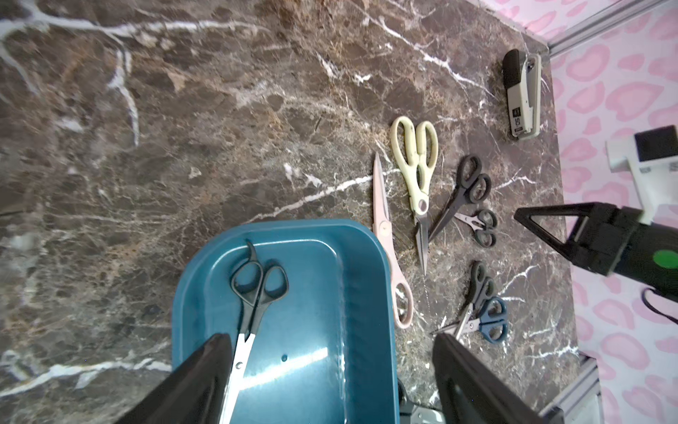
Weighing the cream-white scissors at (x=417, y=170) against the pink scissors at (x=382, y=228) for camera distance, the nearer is the pink scissors.
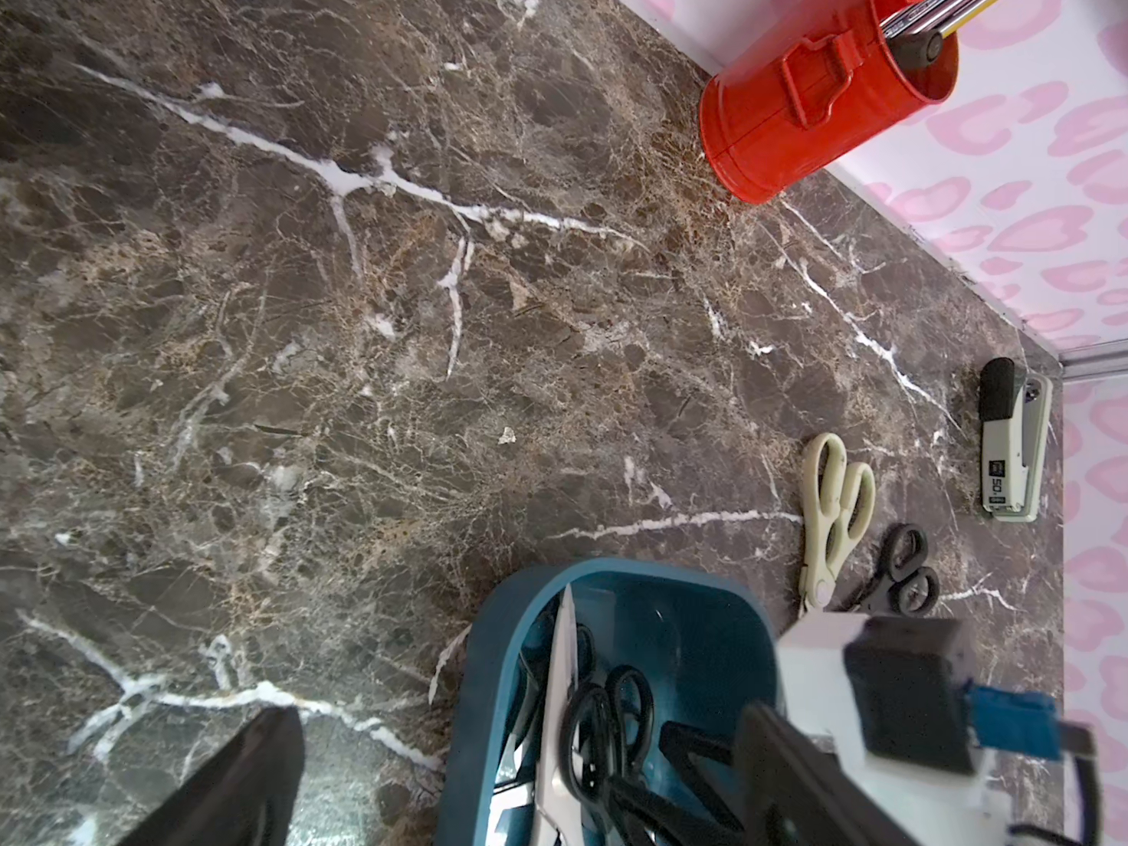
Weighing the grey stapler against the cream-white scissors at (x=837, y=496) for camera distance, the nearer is the cream-white scissors.
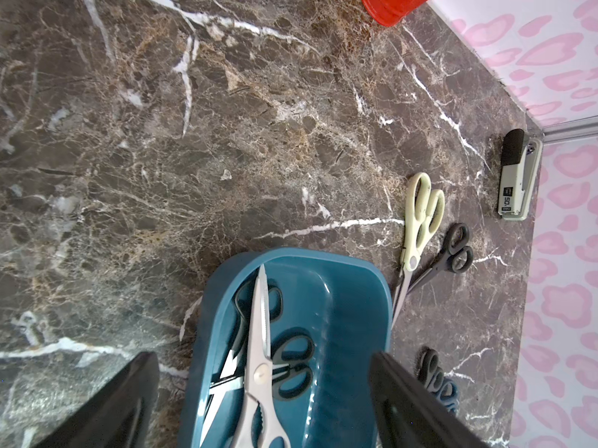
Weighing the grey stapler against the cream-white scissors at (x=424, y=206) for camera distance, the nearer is the cream-white scissors.
